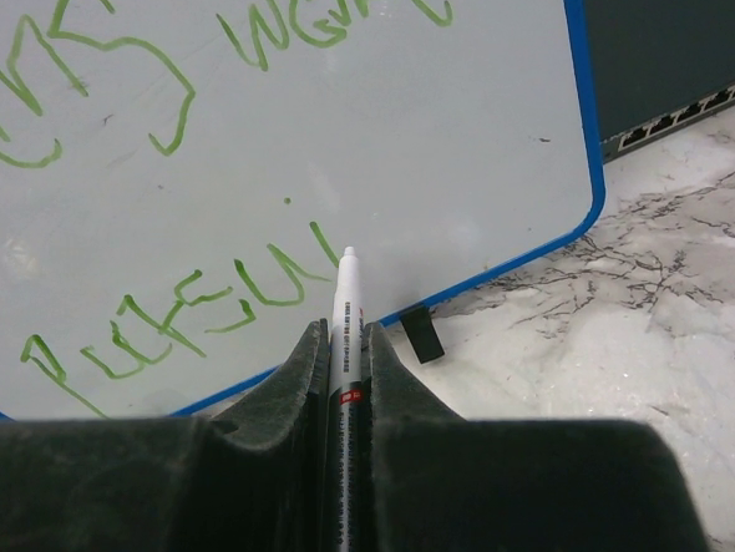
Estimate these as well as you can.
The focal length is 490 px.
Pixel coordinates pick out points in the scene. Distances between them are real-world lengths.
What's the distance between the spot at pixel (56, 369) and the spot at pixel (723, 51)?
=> ~35.5 cm
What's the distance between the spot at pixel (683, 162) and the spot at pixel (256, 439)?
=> ~26.3 cm
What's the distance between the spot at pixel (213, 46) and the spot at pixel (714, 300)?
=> ~23.0 cm
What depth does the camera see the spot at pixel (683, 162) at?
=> Somewhere near 24.5 cm.
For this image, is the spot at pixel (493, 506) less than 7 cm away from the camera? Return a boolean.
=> True
